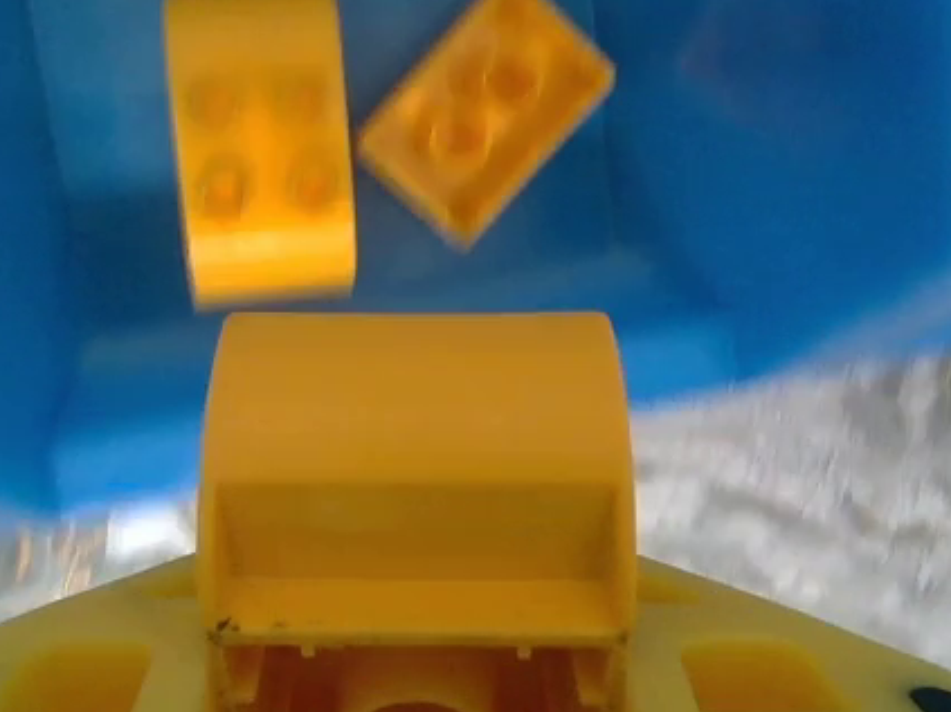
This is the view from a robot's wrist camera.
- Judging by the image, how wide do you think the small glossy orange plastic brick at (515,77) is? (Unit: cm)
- 3.2 centimeters.
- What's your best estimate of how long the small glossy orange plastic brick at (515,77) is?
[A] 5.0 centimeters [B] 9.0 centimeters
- A
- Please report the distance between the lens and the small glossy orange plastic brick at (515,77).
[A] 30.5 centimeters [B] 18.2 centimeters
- B
